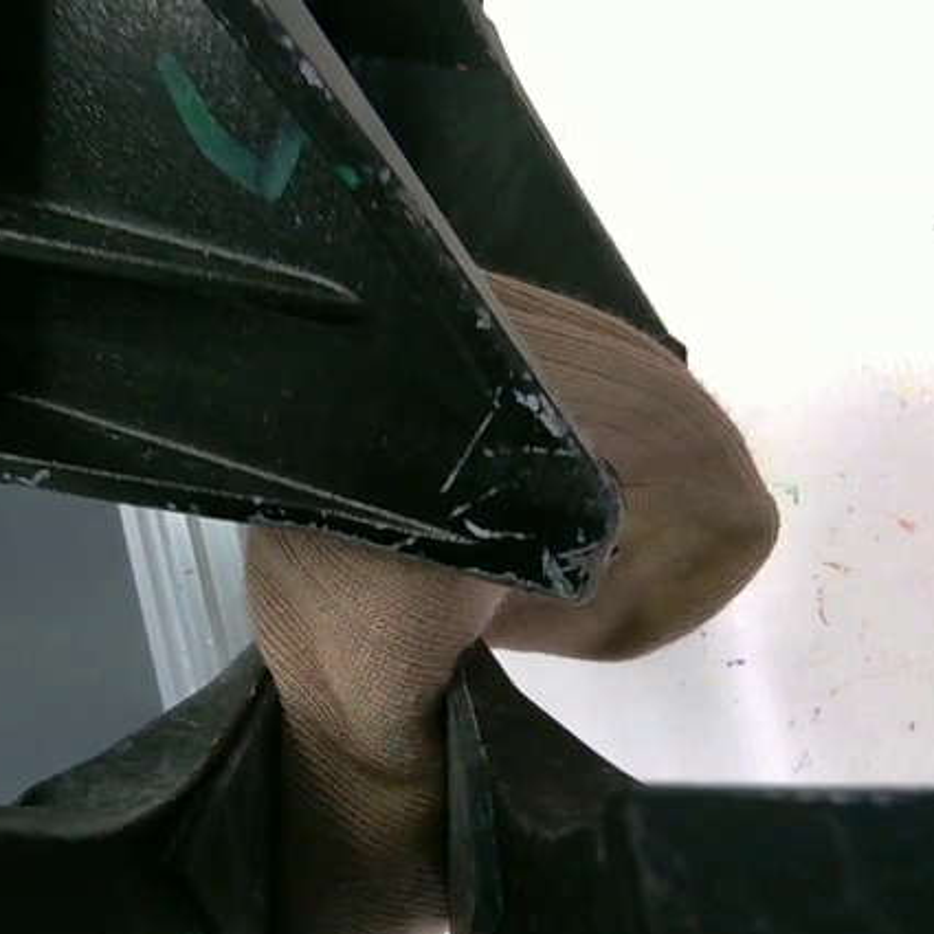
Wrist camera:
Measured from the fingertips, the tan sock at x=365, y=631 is 1.8 in away.
